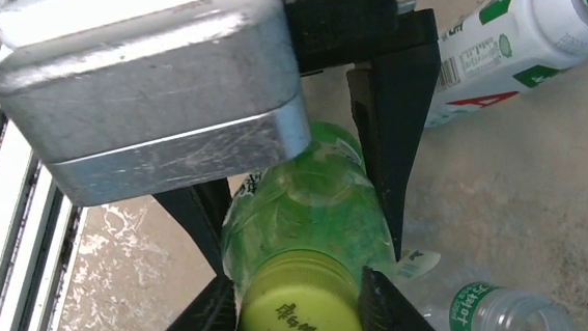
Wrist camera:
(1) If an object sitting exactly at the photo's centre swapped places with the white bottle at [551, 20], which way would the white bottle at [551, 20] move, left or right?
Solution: Left.
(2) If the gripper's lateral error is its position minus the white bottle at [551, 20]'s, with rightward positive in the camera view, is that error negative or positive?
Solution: Negative.
